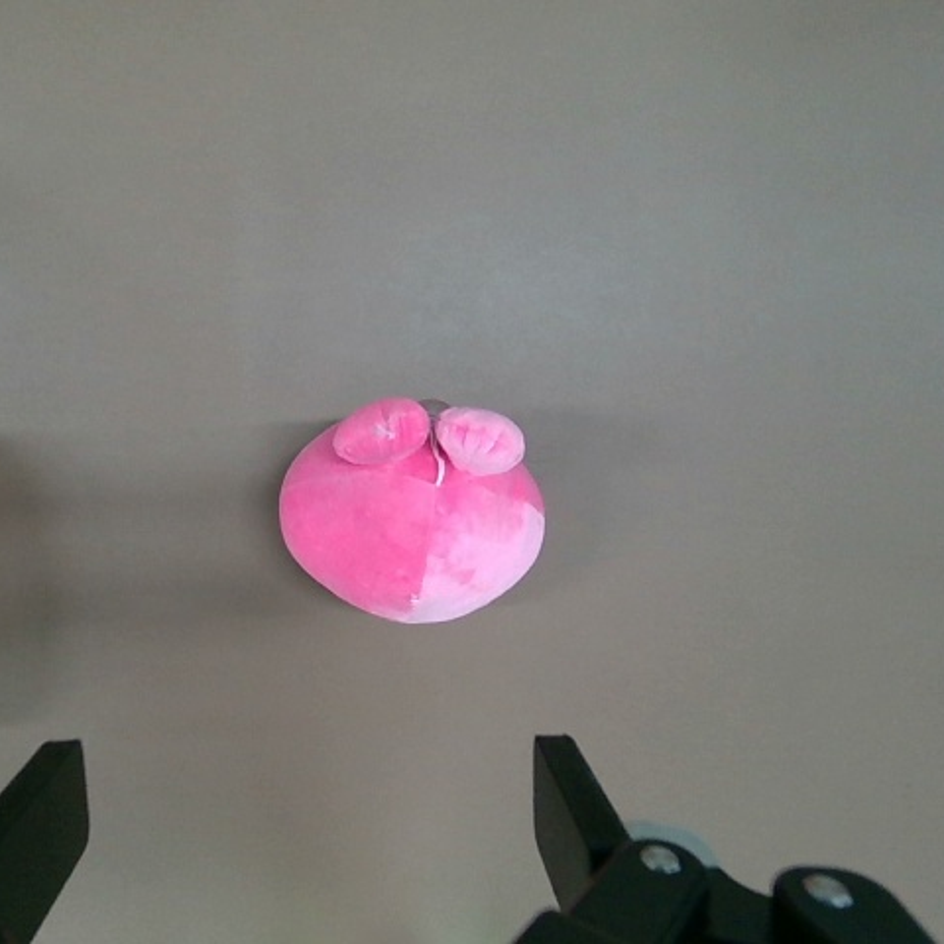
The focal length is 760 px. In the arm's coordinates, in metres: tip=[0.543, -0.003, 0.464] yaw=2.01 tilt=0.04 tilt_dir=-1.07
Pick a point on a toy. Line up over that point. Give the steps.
Toy: pixel (415, 524)
Where the gripper would land: (358, 507)
Offset right in the image ≈ 0.037 m
Offset up in the image ≈ -0.008 m
Image right, in the arm's axes = (cos(yaw), sin(yaw)) = (cos(2.01), sin(2.01)) = (-0.425, 0.905)
Image up, in the arm's axes = (-sin(yaw), cos(yaw)) = (-0.905, -0.425)
Move = offset right × image right + offset up × image up = 0.037 × (-0.425, 0.905) + (-0.008) × (-0.905, -0.425) = (-0.008, 0.037) m
Target = tip + move = (0.543, -0.003) + (-0.008, 0.037) = (0.535, 0.034) m
Length of the move = √((-0.008)² + 0.037²) = 0.038 m
Already lined up (within 0.02 m)? 0.038 ≥ 0.02, so no
